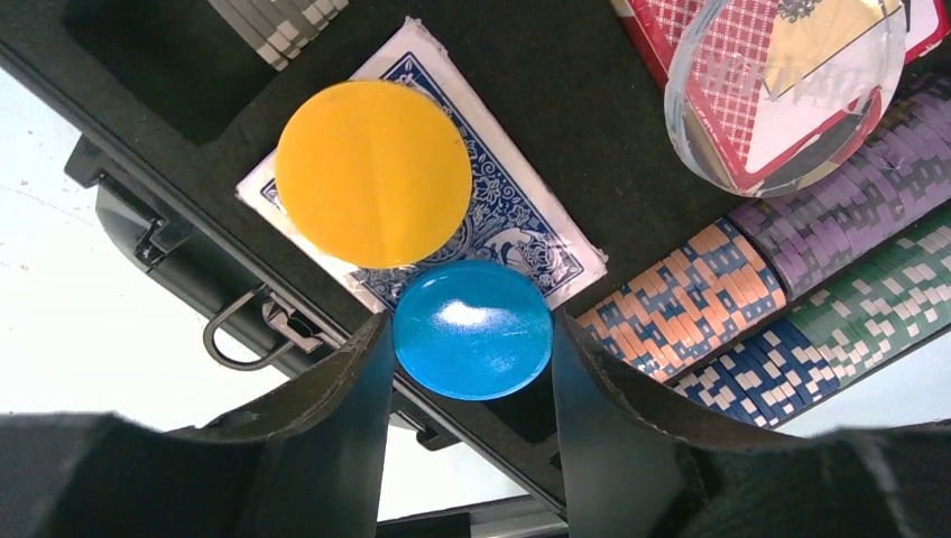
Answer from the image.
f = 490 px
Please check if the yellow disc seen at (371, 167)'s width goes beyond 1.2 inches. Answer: yes
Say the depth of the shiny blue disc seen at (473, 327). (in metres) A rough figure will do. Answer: 0.14 metres
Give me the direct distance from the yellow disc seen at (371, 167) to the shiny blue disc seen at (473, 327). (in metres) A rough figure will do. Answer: 0.05 metres
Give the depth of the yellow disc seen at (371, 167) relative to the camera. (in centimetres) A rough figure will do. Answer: 12 centimetres
